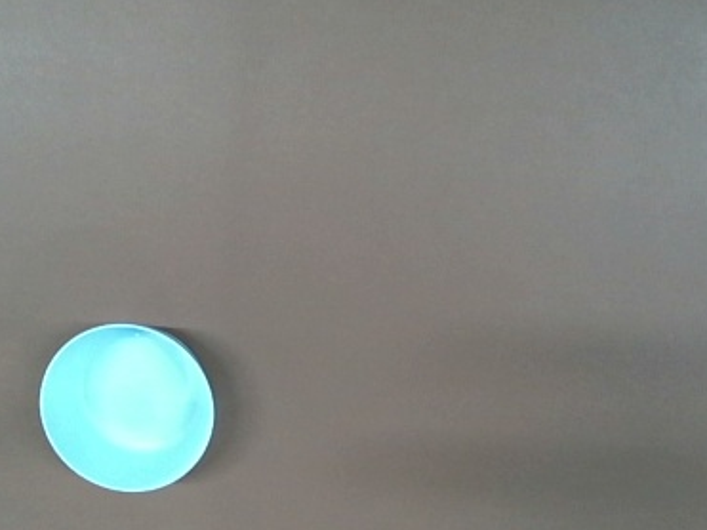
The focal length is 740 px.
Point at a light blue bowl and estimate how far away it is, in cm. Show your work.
Location: (124, 399)
Edge pixels: (40, 407), (214, 407)
Apparent span = 214 − 40 = 174 px
True span ≈ 12.0 cm
Depth = focal length × true span ÷ apparent span = 740 × 12.0 ÷ 174 = 51.0 cm
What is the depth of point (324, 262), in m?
0.508
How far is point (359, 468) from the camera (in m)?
0.543
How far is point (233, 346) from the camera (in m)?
0.526
